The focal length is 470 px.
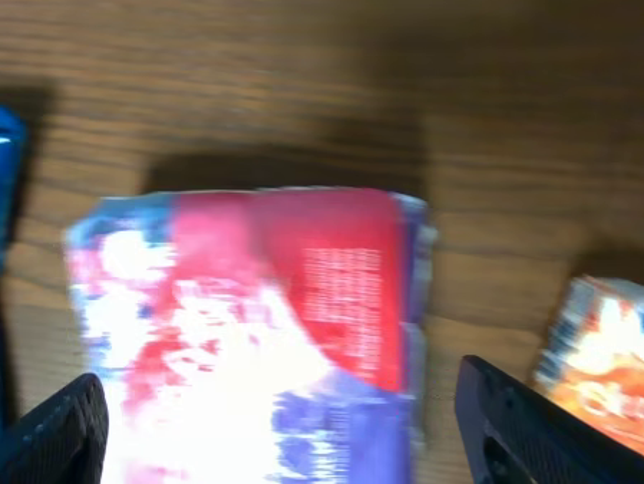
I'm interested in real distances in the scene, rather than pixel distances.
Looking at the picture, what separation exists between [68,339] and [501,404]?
19.9 centimetres

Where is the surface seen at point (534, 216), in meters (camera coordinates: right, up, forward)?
(0.086, 0.011, 0.201)

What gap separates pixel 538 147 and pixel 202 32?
149 mm

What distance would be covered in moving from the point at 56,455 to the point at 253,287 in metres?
0.08

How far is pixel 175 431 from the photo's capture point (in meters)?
0.15

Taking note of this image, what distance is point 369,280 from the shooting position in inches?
5.84

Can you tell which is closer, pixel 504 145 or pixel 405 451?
pixel 405 451

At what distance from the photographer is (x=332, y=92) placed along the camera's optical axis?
198 millimetres

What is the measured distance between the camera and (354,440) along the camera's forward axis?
0.15 meters

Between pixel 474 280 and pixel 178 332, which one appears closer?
pixel 178 332

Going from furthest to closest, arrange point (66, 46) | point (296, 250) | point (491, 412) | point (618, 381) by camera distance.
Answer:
point (66, 46) > point (618, 381) > point (296, 250) > point (491, 412)

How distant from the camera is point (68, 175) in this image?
0.20 meters

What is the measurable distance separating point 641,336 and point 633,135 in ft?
0.26

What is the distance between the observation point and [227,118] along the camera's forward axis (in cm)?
20.0

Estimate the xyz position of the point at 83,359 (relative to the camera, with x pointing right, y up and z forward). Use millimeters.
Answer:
(-114, -56, 211)

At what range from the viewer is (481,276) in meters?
0.20

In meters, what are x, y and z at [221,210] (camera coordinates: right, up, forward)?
(-0.033, 0.010, 0.149)

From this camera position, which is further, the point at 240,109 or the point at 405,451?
the point at 240,109

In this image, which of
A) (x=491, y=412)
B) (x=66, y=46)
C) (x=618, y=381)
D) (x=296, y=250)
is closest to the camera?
(x=491, y=412)

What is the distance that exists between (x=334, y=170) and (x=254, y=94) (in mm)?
48

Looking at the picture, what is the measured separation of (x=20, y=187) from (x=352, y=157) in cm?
15.5

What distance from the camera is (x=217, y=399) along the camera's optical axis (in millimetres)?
152

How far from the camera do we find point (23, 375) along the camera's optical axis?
0.21 meters
